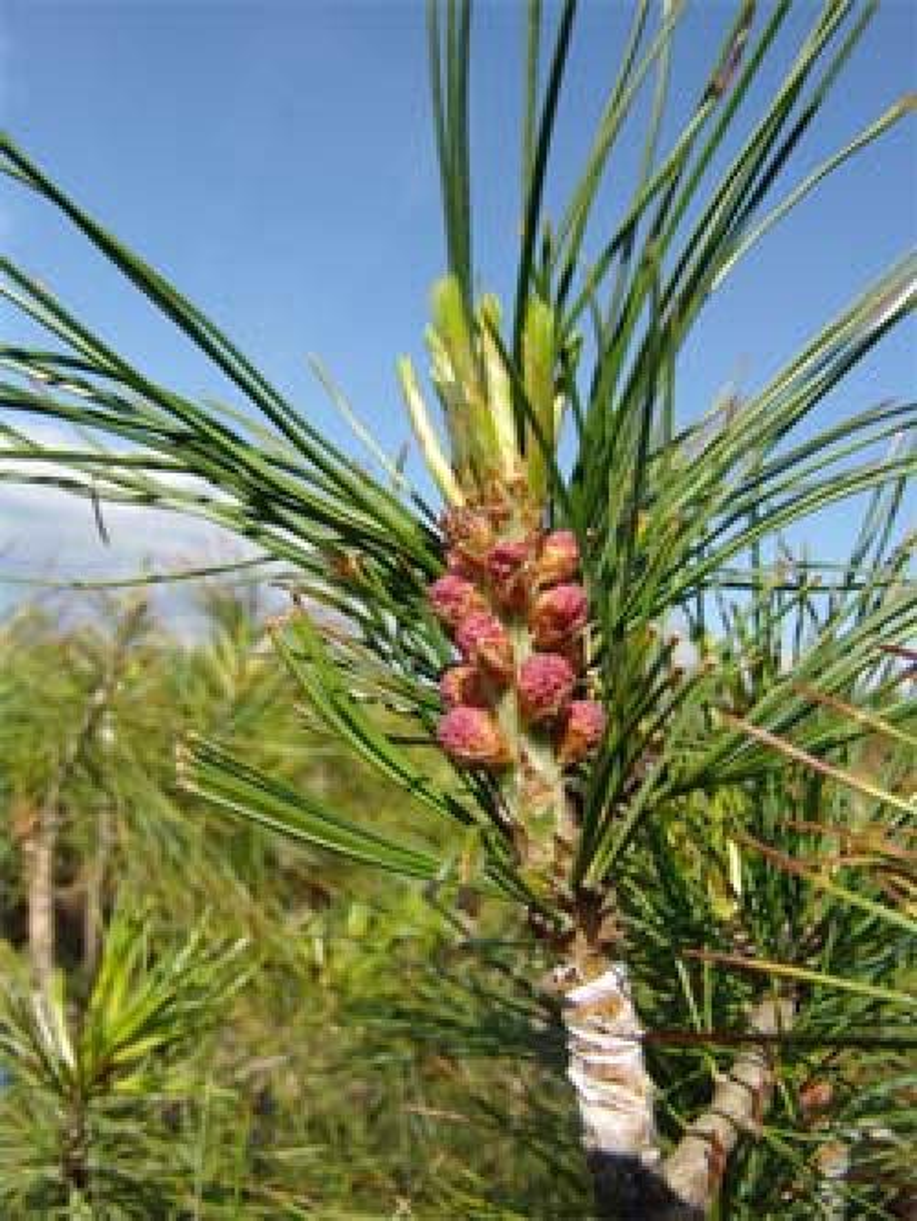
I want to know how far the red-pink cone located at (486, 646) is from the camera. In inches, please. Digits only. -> 12.0
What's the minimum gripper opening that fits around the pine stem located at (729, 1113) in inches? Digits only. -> 0.3
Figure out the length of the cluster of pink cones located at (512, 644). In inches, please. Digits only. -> 1.5
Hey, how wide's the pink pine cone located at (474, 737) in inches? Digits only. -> 0.3
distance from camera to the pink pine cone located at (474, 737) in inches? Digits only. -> 11.9
